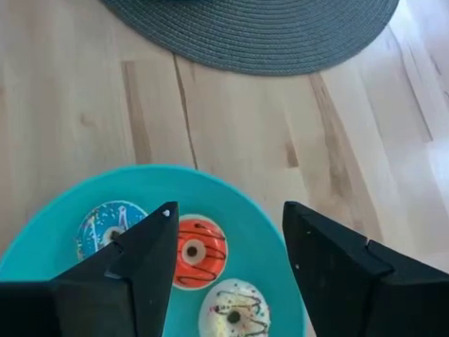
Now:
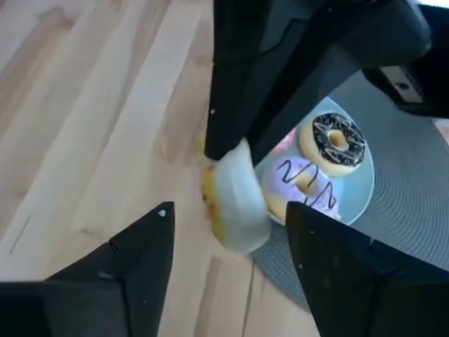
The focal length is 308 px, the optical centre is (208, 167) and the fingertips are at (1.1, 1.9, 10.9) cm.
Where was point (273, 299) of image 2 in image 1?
[208, 79]
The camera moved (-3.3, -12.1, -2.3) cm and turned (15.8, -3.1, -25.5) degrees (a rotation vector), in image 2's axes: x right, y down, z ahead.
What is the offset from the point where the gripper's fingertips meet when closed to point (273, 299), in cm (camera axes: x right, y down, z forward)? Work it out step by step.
In image 1: (208, 79)
Lens distortion: small
Without the rotation = (208, 79) rotated by (-15.8, 3.1, 25.5) degrees = (242, 175)
Shift in y = 175 - 299 = -124 px
Pixels from centre = 175 - 167 = 8 px
Depth = (focal length × move down - pixels from centre × move ahead) / shift = (308 × (-12.1) - 8 × (-2.3)) / (-124) = (-3726.8 - (-18.4)) / (-124) = -3708.4 / (-124) = 29.9 cm
Right of the camera ≈ 6.4 cm
Down from the camera ≈ 13.0 cm
Offset = (right, down, depth) - fingertips = (6.4, 13.0, 29.9) - (1.1, 1.9, 10.9) = (5.3, 11.1, 19.0) cm
Between the fingers? no
